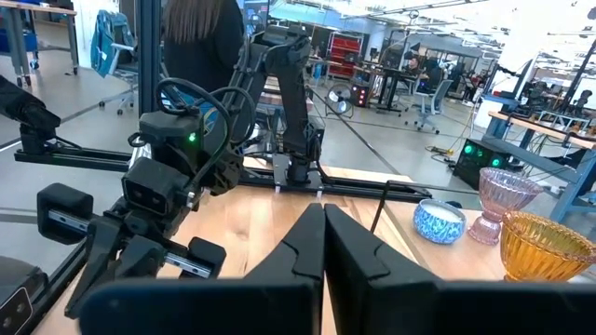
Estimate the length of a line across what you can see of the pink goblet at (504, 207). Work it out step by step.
Physical size ~ 9.9 cm
Edges: (495, 244), (513, 173)
Size in the image = sqrt((513 - 495)**2 + (244 - 173)**2) = 73 px
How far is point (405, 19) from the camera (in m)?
4.957
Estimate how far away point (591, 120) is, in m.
2.878
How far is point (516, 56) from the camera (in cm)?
416.5
